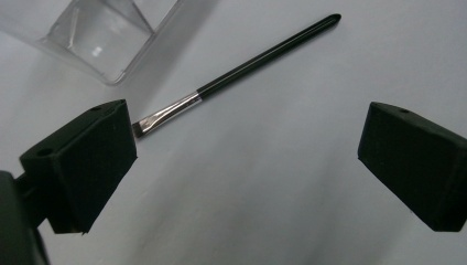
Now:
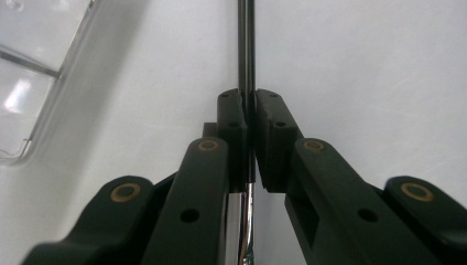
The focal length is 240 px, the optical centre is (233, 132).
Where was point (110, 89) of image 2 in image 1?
[183, 49]
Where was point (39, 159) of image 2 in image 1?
[126, 85]
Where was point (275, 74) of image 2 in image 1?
[300, 61]
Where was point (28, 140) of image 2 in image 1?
[123, 72]
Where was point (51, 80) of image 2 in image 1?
[148, 35]
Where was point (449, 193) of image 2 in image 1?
hidden
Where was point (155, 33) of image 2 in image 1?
[222, 18]
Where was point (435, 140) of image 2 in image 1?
hidden
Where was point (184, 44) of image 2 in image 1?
[240, 29]
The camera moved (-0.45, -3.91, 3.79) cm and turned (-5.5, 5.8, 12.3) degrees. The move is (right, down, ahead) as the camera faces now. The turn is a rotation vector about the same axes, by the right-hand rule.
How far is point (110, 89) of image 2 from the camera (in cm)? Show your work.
In image 1: (183, 49)
Lens distortion: small
With the camera's turn undone = (183, 49) rotated by (5.5, -5.8, -12.3) degrees = (134, 36)
Disparity in y = 36 - 89 = -53 px
Pixels from centre = 36 - 132 = -96 px
Depth = (focal length * move down - pixels from centre * move ahead) / disparity = (240 * (-3.91) - (-96) * 3.79) / (-53) = (-938.4 - (-363.84)) / (-53) = -574.56 / (-53) = 10.8 cm
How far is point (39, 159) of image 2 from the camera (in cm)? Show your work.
In image 1: (126, 85)
Lens distortion: small
With the camera's turn undone = (126, 85) rotated by (5.5, -5.8, -12.3) degrees = (82, 86)
Disparity in y = 86 - 159 = -73 px
Pixels from centre = 86 - 132 = -46 px
Depth = (focal length * move down - pixels from centre * move ahead) / disparity = (240 * (-3.91) - (-46) * 3.79) / (-73) = (-938.4 - (-174.34)) / (-73) = -764.06 / (-73) = 10.5 cm
